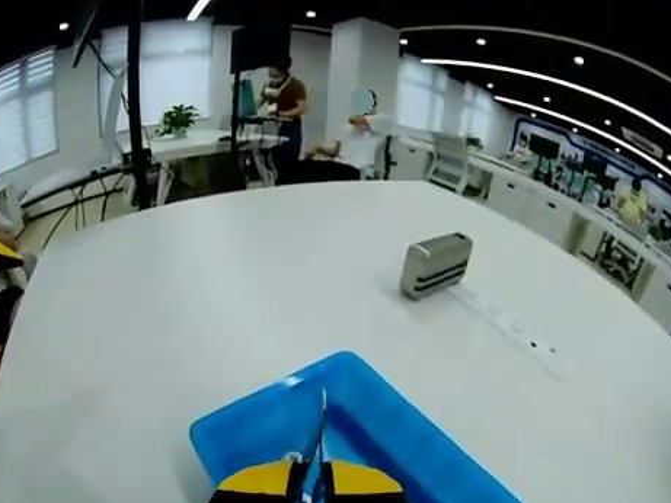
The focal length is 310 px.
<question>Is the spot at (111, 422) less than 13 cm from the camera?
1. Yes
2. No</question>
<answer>2</answer>
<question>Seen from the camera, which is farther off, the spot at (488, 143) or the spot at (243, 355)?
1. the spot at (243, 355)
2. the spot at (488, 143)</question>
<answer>2</answer>
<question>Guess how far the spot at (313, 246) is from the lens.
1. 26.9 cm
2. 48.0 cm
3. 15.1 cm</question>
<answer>2</answer>
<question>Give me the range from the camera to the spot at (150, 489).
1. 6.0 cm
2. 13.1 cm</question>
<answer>2</answer>
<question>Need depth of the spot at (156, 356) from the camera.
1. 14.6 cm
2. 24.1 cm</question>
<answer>2</answer>
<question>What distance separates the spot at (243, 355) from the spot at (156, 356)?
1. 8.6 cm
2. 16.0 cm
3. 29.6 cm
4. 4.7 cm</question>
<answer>1</answer>
